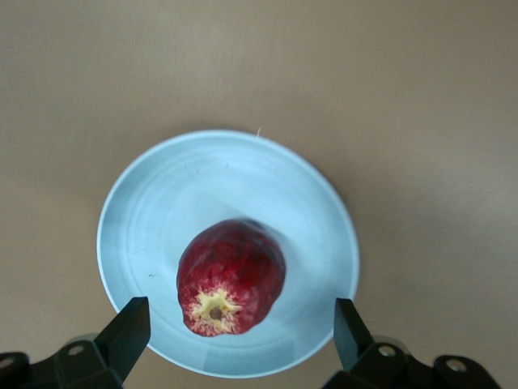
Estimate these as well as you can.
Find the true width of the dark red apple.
68 millimetres
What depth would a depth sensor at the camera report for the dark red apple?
174 millimetres
